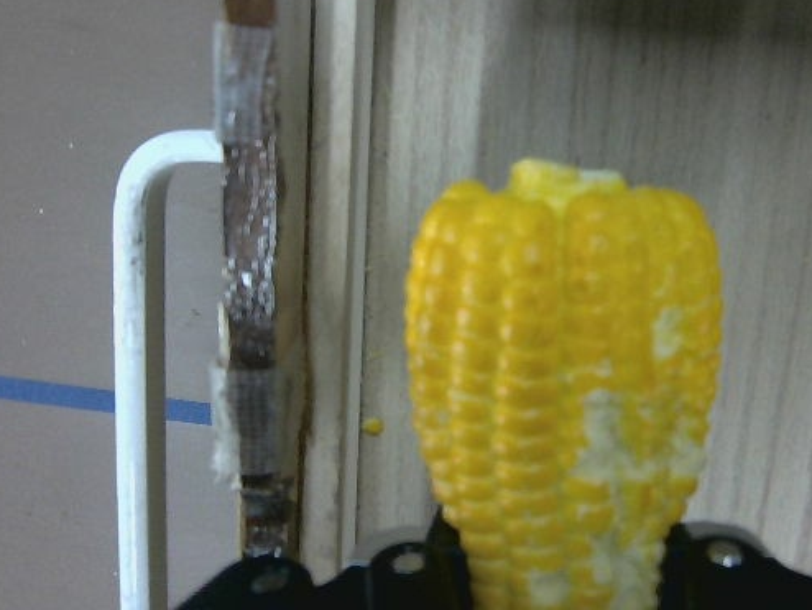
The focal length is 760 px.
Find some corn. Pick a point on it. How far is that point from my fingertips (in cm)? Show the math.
Where the fingertips would meet: at (541, 491), depth ≈ 16.0 cm
Corn: at (564, 290), depth ≈ 10.6 cm
Forward = object depth − fingertip depth = 10.6 − 16.0 = -5.4 cm
Right of the fingertips ≈ -0.1 cm
Down from the fingertips ≈ -4.7 cm
Straight-line distance = √(forward² + right² + down²) = √((-5.4)² + (-0.1)² + (-4.7)²) = 7.2 cm
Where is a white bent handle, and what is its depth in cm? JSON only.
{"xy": [152, 165], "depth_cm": 17.0}
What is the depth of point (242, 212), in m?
0.135
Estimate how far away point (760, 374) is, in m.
0.220
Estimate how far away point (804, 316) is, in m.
0.218
